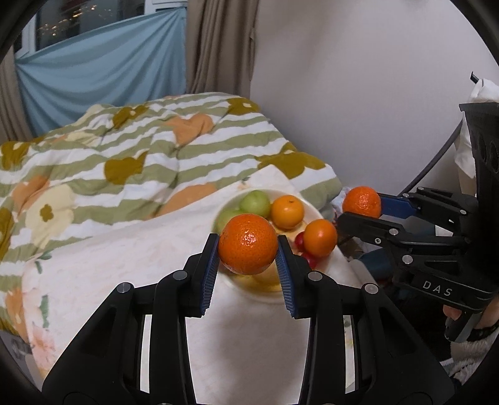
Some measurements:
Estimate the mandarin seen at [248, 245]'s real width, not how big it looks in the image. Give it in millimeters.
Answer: 32mm
